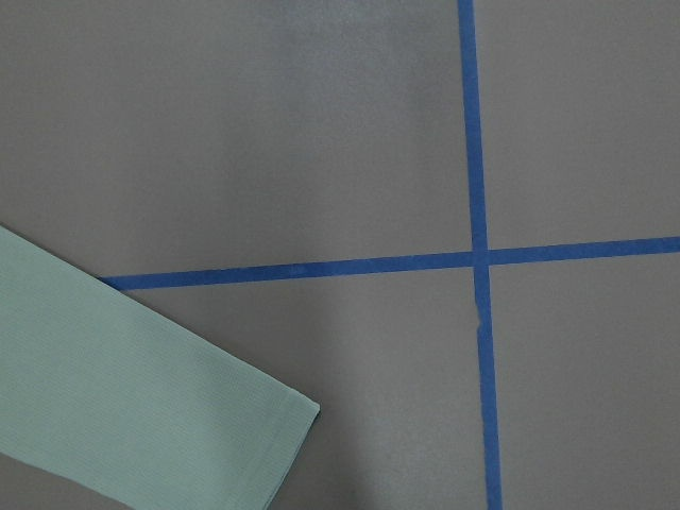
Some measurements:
<question>Under 600 mm from the camera, pixel (479, 104)? (yes/no)</question>
<answer>yes</answer>
<question>Camera-to-pixel (237, 370) range? Report lengths in millimetres. Reply in plain English.</question>
<answer>The depth is 331 mm.</answer>
<question>Roughly how far is pixel (237, 370) from pixel (357, 22) in the actual scene? Report lengths in millimetres. Reply in plain English.</question>
<answer>Best guess: 244 mm.</answer>
<question>Please estimate how far pixel (479, 104) lies from pixel (661, 67). Report lengths in millimetres. Reply in plain English.</question>
<answer>That's roughly 116 mm.</answer>
